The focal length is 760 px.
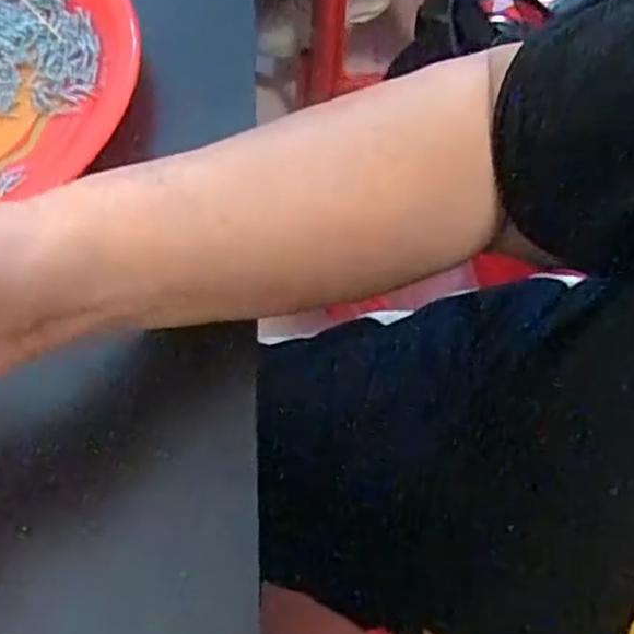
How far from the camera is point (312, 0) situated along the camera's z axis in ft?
3.909

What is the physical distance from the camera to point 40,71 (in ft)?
1.228

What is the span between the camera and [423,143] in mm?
308

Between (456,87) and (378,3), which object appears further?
(378,3)

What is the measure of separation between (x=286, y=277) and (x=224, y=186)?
0.043 meters

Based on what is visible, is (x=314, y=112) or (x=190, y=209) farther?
(x=314, y=112)

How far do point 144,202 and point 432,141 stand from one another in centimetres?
12.7

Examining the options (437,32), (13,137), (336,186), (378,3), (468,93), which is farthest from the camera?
(378,3)

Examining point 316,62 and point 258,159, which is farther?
point 316,62

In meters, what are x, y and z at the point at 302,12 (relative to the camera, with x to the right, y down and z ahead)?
(-0.023, -0.497, 1.210)

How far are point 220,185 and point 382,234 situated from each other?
0.233 feet

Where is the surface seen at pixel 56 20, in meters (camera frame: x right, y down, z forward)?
(-0.138, -0.158, 0.385)

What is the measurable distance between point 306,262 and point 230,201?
4.1 centimetres

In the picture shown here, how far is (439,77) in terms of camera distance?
327mm

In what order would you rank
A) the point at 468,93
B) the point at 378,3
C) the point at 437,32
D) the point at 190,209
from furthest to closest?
the point at 378,3 > the point at 437,32 > the point at 468,93 > the point at 190,209

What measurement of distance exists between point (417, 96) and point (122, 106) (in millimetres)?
139

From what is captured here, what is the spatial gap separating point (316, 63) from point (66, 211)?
117.6 centimetres

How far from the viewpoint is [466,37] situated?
2.627 feet

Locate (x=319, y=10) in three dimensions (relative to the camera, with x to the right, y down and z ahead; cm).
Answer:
(0.5, -50.1, 121.4)

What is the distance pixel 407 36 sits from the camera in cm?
136.3

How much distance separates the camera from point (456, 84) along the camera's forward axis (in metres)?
0.325

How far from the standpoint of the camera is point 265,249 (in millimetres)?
269

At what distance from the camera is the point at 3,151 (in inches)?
13.88
